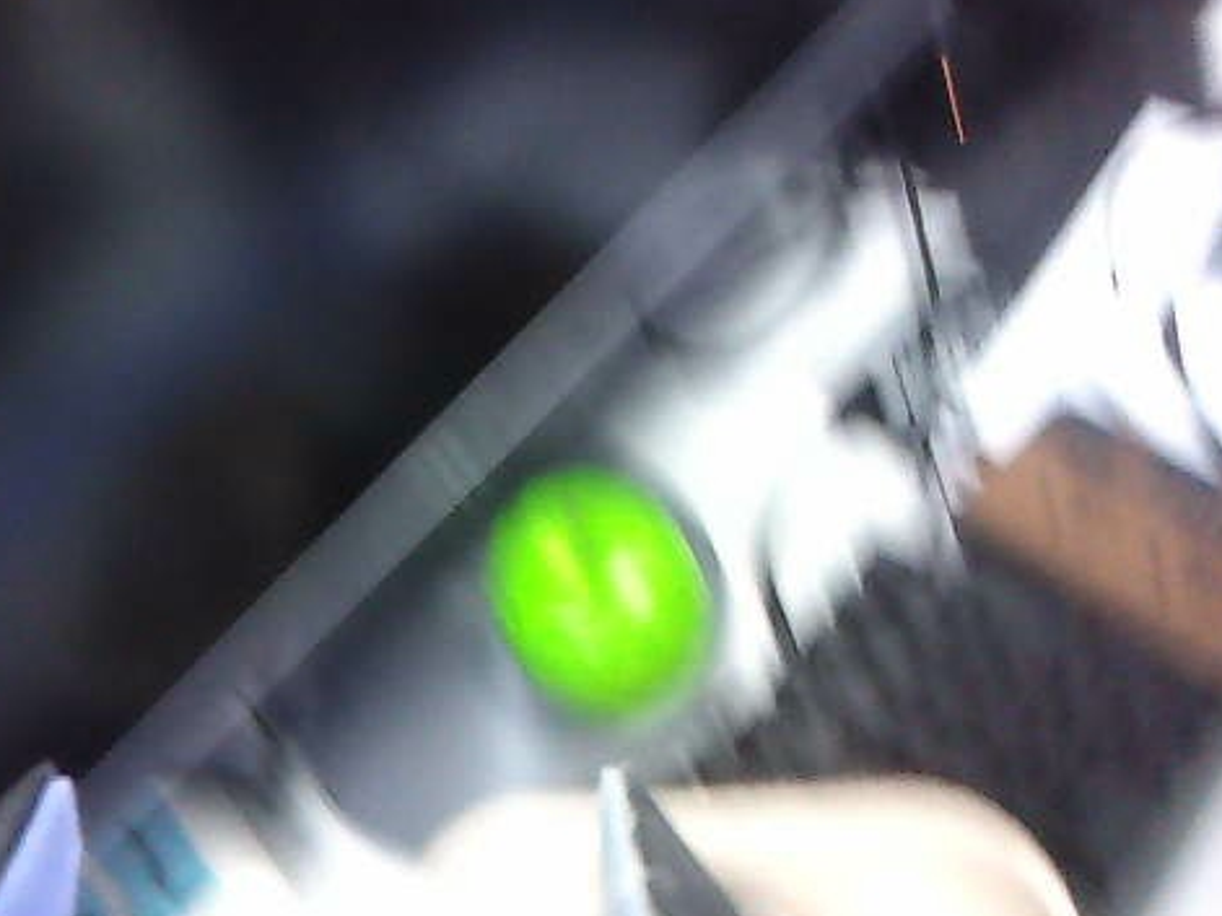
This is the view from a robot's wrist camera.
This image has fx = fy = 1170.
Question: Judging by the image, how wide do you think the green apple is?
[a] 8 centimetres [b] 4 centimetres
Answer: [a] 8 centimetres

